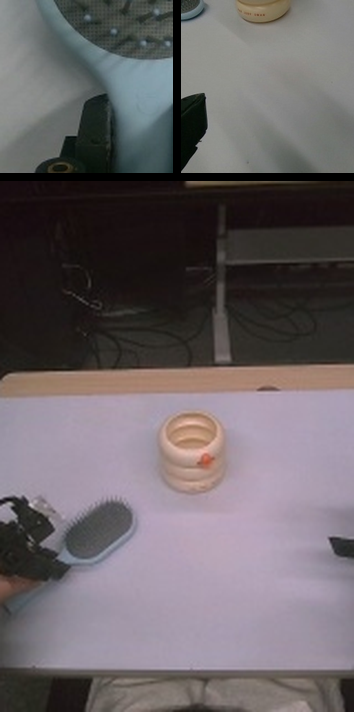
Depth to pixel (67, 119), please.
11.8 centimetres
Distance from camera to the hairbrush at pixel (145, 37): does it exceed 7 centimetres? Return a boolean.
true
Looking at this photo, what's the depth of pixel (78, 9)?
8.9 centimetres
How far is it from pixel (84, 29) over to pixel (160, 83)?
2.7 centimetres
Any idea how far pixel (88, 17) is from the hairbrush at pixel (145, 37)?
1.7 centimetres
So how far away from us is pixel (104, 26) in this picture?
8.9 centimetres
